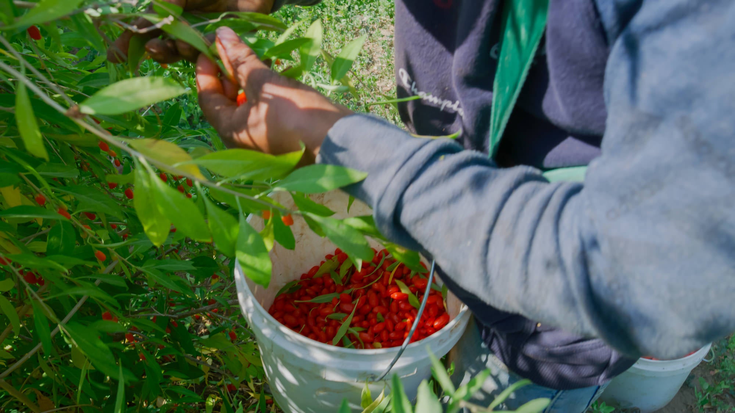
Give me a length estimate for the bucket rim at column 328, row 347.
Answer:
11.0 in
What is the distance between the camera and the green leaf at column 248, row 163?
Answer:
17.0 in
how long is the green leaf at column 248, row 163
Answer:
2.9 in
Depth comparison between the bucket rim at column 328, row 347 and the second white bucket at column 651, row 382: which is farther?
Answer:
The second white bucket
